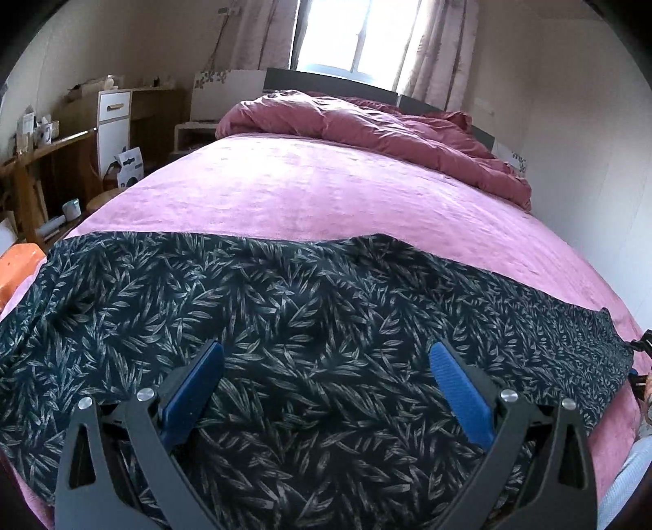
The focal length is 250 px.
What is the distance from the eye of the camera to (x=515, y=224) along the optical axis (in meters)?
0.601

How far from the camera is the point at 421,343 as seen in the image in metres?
0.161

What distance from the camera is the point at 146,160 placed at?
1.271 metres

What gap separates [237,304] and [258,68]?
1843 millimetres

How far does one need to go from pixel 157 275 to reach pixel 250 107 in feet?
3.248

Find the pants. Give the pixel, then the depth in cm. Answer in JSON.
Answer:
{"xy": [309, 318], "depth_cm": 15.3}

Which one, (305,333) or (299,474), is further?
(305,333)

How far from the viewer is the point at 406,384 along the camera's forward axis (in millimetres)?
135

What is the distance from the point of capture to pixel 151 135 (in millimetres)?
1305

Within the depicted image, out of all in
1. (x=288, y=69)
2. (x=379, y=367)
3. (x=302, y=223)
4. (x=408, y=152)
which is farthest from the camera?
(x=288, y=69)

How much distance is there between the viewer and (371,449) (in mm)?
102

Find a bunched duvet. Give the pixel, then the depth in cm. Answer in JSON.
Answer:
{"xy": [366, 126], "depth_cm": 89.7}

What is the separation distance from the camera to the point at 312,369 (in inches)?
5.17

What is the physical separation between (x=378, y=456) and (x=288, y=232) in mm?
201

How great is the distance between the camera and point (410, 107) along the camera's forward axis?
1440 millimetres

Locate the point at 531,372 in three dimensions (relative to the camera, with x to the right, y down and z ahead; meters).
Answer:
(0.174, 0.082, 0.147)

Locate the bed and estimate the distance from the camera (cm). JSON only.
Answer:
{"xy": [309, 192], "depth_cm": 34.1}

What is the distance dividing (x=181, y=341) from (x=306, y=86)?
5.818 feet

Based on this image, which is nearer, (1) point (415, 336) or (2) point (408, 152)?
(1) point (415, 336)

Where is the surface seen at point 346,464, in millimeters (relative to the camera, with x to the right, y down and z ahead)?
(10, 89, 93)
